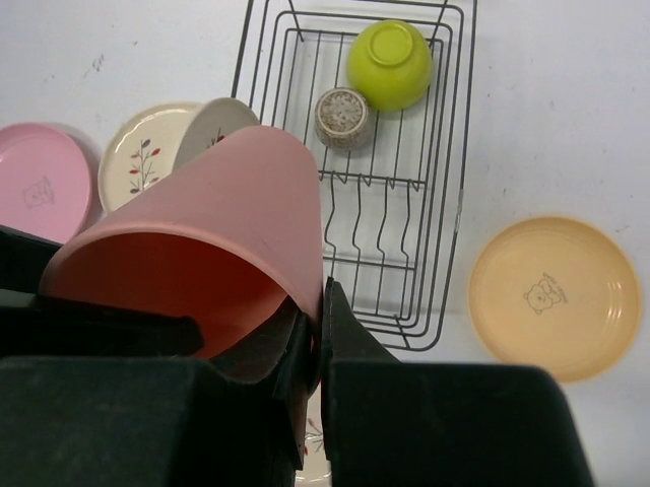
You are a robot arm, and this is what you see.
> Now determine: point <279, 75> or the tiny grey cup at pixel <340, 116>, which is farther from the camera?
Point <279, 75>, I'd say.
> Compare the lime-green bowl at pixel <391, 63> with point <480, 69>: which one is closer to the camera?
That would be the lime-green bowl at pixel <391, 63>.
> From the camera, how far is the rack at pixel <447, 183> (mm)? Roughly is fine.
Its depth is about 517 mm.
